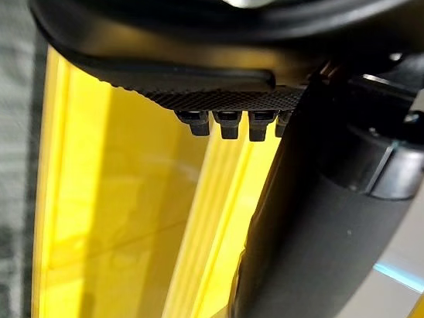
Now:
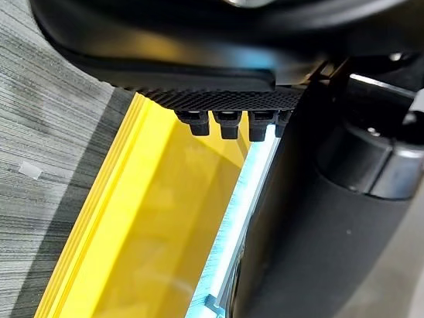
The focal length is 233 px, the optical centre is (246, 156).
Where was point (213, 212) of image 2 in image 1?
hidden
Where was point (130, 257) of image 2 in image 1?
[127, 140]
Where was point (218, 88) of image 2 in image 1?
on the gripper
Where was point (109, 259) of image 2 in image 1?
[104, 142]
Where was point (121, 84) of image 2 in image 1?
on the gripper
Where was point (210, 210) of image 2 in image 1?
hidden
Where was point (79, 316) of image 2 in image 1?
[91, 193]
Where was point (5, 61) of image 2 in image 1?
out of view
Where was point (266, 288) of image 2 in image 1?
on the gripper
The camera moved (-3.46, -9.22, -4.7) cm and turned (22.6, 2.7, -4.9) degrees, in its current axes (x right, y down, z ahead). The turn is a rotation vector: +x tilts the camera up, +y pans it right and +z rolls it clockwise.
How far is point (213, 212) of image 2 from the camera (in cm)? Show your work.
Match in image 1: hidden, so can't triangulate
Depth: about 82.0 cm
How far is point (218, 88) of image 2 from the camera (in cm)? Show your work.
Match in image 1: it moves with the camera, so can't triangulate
Depth: about 7.0 cm
